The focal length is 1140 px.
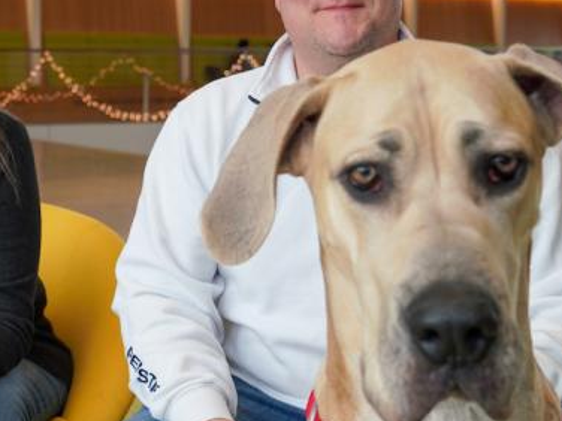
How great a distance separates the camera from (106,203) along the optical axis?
25.9ft

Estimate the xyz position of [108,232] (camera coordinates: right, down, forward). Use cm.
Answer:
(-40, 5, 265)

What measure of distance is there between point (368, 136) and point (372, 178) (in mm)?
47

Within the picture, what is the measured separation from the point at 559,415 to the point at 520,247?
0.22 meters

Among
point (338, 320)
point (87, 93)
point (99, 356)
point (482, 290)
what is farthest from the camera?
point (87, 93)

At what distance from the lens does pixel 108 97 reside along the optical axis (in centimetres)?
1466

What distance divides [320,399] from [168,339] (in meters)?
0.51

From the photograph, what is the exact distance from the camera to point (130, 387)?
2.00 meters

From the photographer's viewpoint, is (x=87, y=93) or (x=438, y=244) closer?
(x=438, y=244)

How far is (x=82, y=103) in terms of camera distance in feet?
47.4

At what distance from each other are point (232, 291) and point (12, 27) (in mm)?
16953

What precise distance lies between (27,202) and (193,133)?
398mm

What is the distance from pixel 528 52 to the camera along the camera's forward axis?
139cm

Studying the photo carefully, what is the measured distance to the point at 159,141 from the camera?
6.94ft

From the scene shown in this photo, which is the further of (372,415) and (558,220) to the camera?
(558,220)

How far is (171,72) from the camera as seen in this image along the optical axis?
15.3 metres

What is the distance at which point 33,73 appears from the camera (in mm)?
14320

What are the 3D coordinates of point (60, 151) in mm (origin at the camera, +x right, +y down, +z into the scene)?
(-2308, -618, 11878)

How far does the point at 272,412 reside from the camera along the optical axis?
2003 mm

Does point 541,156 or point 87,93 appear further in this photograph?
point 87,93

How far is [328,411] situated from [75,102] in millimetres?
13507

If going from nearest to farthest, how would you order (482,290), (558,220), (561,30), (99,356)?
1. (482,290)
2. (558,220)
3. (99,356)
4. (561,30)

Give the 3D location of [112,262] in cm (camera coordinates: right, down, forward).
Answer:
(-38, 12, 258)
